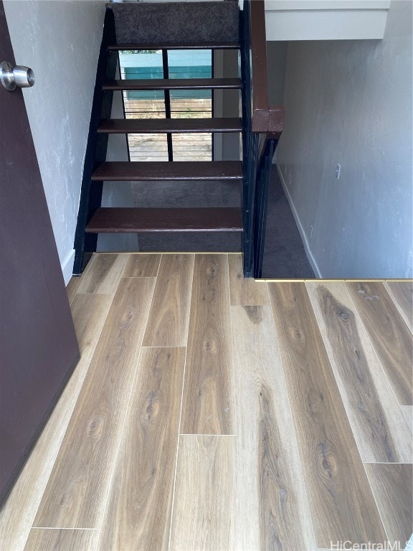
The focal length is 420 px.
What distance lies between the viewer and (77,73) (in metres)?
2.27

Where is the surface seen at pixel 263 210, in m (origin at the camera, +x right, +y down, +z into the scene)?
(0.27, -0.31, 2.00)

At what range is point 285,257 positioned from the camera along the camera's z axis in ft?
18.3

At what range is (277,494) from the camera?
114 centimetres

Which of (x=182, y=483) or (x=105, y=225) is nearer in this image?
(x=182, y=483)

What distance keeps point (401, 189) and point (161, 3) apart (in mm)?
2114

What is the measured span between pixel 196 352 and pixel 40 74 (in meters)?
1.33

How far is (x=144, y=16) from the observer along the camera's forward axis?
295 cm

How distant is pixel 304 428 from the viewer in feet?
4.33

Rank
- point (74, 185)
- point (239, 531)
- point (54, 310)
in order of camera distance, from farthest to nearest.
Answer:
1. point (74, 185)
2. point (54, 310)
3. point (239, 531)

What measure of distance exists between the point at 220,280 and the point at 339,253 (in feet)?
6.06

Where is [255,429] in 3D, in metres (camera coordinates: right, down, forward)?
(0.15, 0.48, 1.32)

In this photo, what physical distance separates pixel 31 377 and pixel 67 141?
1313 mm

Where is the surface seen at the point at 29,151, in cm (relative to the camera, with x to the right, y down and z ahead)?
(-50, -35, 120)

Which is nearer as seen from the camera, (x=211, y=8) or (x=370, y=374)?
(x=370, y=374)

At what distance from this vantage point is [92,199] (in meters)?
2.44

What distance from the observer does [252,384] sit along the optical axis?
1479 mm

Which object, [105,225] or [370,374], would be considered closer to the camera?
[370,374]

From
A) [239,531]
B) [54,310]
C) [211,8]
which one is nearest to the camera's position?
[239,531]

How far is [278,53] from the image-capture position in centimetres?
693

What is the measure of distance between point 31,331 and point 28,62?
3.61 feet

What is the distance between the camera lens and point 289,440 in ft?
4.20

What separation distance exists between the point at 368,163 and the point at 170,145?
5349 mm
